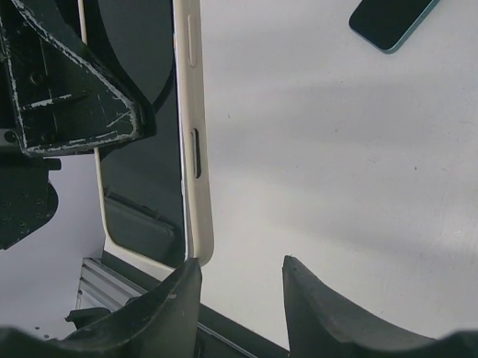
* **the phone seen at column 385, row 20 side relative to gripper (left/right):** right
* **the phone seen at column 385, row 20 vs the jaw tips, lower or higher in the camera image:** higher
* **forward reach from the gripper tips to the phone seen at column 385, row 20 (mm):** 301
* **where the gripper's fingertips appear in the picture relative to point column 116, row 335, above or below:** above
